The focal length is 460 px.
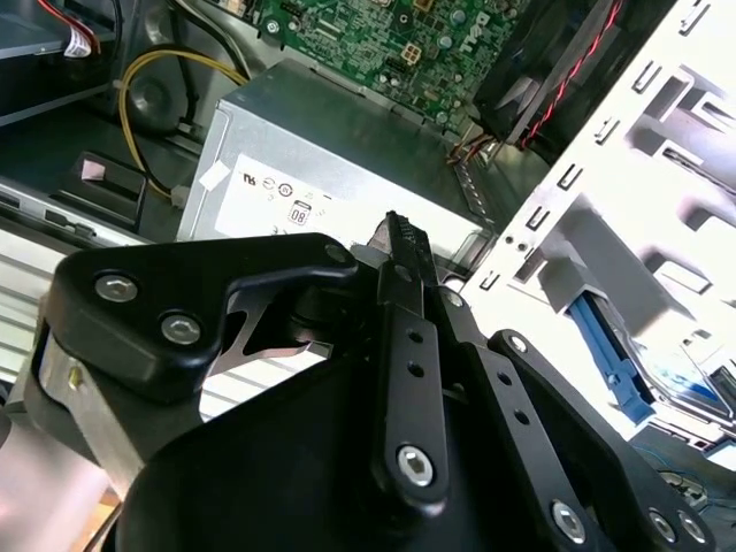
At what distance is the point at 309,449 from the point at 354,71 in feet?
0.982

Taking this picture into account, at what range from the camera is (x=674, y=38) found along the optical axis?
0.161m

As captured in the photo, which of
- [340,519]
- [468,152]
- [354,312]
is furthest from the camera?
[468,152]

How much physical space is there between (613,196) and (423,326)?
13.28 inches

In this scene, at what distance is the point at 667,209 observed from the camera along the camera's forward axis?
1.216ft

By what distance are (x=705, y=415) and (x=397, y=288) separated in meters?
0.290

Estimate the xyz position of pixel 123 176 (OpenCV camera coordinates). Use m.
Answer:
(-0.118, -0.047, 0.220)

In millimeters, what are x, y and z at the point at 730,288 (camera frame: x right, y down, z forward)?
(335, 14, 414)

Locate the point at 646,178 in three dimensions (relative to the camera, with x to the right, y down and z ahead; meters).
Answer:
(0.222, -0.075, 0.358)

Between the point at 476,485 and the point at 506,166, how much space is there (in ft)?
0.769

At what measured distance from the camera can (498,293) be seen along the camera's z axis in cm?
22.4

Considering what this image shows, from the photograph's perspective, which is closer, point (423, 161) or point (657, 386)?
point (423, 161)

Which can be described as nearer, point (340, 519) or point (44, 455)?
point (340, 519)

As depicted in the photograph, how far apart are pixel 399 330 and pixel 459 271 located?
0.468 feet

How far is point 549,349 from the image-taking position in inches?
18.22

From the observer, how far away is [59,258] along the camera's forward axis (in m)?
0.222

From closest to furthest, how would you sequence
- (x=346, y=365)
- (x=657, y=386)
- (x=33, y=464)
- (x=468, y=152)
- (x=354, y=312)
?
(x=346, y=365) → (x=354, y=312) → (x=468, y=152) → (x=657, y=386) → (x=33, y=464)

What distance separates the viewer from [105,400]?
0.221 feet

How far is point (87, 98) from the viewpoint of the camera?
1.041 ft

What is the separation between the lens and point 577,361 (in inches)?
18.49

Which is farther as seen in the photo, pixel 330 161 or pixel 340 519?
pixel 330 161

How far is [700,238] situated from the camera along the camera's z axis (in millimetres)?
383

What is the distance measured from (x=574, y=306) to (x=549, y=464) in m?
0.337
